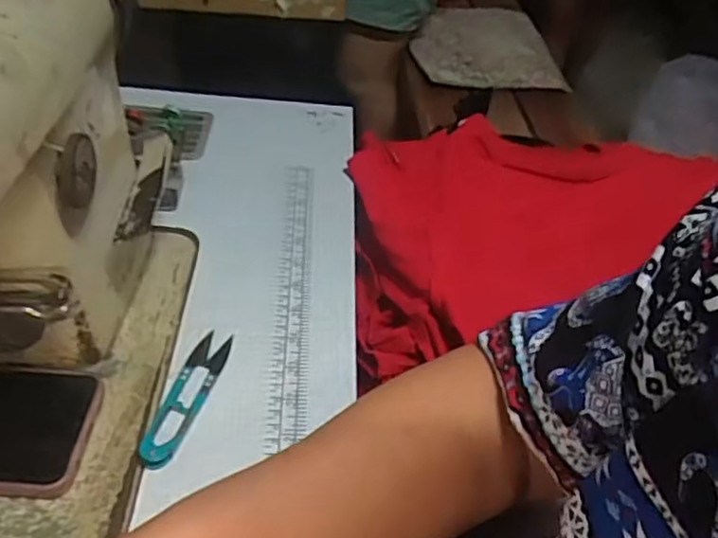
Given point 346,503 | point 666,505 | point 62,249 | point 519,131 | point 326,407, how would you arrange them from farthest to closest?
point 519,131
point 326,407
point 62,249
point 346,503
point 666,505

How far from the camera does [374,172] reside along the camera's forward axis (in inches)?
23.69

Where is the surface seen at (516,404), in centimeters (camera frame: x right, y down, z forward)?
(7.8, 6.7, 33.4)

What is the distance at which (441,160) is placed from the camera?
645 millimetres

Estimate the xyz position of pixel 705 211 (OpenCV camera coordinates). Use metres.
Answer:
(0.148, -0.025, 0.290)

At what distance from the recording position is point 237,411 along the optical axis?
400mm

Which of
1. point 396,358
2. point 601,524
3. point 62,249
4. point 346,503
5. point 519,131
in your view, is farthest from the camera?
point 519,131

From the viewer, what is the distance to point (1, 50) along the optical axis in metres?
0.29

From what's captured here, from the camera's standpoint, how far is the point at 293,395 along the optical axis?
0.41 metres

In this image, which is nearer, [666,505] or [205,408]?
[666,505]

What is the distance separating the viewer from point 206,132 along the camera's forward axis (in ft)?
2.06

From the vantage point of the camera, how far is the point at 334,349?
1.450ft

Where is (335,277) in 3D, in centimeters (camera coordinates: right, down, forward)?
(-1.7, 0.6, 49.6)

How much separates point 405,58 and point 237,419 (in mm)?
1109

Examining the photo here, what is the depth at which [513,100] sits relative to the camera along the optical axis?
125.8 centimetres

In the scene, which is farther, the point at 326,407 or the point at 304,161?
the point at 304,161

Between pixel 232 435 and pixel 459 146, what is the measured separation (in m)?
0.39

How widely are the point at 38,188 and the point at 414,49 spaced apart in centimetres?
114.8

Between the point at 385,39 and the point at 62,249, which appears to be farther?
the point at 385,39

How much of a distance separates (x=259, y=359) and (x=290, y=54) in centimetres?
79.2

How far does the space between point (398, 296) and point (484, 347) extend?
217mm

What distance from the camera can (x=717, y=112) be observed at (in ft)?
4.80

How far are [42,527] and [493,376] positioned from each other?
241mm
